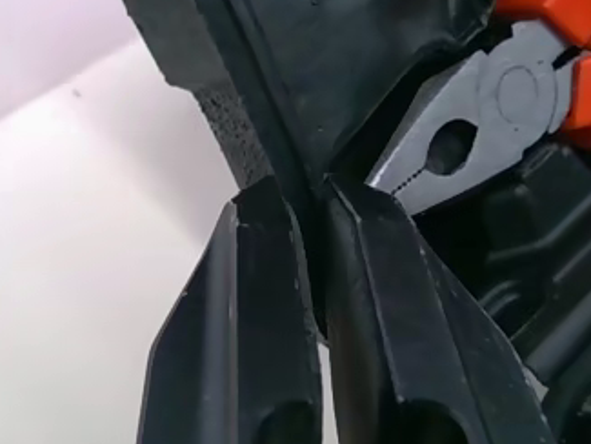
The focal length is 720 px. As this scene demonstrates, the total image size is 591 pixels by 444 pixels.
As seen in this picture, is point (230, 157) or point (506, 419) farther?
point (230, 157)

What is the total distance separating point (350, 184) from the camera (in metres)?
0.097

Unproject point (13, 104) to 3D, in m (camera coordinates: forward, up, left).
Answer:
(0.240, 0.041, 0.098)

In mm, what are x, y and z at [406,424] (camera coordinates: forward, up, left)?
(64, -17, -9)

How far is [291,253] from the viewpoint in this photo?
7.8cm

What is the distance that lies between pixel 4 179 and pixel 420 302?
17.3 cm

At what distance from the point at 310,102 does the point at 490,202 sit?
0.042 meters

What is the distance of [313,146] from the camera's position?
0.100m

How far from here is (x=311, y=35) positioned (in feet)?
0.328

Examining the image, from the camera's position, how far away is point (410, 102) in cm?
11.4

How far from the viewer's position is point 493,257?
12.9 cm

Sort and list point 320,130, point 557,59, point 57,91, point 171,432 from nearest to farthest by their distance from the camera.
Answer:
point 171,432, point 320,130, point 557,59, point 57,91

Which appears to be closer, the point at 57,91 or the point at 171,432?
the point at 171,432

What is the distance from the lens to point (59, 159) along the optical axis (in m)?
0.213

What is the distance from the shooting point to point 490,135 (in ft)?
0.392

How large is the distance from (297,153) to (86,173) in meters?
0.126

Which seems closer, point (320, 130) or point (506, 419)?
point (506, 419)

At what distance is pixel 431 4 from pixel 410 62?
0.034ft

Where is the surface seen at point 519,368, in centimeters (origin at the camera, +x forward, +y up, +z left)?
(6.9, -1.3, -2.1)

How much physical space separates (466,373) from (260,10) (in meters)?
0.054

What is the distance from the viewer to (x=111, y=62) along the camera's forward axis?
0.804ft

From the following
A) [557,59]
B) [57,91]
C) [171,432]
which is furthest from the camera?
[57,91]

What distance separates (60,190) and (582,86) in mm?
141
